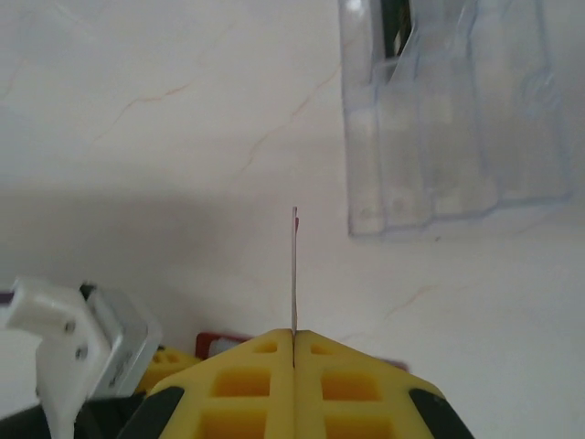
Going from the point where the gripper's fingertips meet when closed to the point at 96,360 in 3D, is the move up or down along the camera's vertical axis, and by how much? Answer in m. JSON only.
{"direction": "down", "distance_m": 0.031}

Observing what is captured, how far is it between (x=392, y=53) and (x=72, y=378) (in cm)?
24.8

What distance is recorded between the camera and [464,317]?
0.22m

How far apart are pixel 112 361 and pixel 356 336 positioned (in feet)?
0.49

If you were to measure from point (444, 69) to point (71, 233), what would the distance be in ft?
1.20

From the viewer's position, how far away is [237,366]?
72 mm

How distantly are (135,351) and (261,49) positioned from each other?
256 millimetres

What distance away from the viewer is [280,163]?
0.28 meters

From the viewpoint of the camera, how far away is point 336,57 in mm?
281

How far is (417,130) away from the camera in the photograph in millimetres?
249

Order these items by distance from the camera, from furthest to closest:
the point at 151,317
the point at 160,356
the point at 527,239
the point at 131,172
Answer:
the point at 131,172, the point at 160,356, the point at 527,239, the point at 151,317

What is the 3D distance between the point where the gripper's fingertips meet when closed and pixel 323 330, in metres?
0.16

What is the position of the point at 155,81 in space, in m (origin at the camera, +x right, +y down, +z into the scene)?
(-0.132, -0.135, 0.351)

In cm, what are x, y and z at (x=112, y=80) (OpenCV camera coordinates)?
(-18.7, -14.7, 37.4)

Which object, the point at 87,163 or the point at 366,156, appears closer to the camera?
the point at 366,156

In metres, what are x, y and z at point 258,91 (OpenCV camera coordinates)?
(-0.028, -0.108, 0.304)

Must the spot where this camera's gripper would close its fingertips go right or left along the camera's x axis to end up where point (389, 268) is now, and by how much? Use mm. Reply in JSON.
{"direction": "right", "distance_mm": 65}

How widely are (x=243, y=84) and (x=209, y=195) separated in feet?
0.33

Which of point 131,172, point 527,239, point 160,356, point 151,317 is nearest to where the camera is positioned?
point 151,317

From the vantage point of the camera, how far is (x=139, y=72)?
1.184 ft

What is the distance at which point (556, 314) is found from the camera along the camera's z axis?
203 mm

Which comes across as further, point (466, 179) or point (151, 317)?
point (466, 179)

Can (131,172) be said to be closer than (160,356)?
No

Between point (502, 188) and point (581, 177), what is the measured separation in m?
0.04

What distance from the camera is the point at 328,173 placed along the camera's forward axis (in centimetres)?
26.9

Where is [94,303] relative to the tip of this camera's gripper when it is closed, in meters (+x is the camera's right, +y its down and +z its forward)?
(-0.098, 0.008, 0.082)

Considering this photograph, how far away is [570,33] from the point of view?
223 millimetres
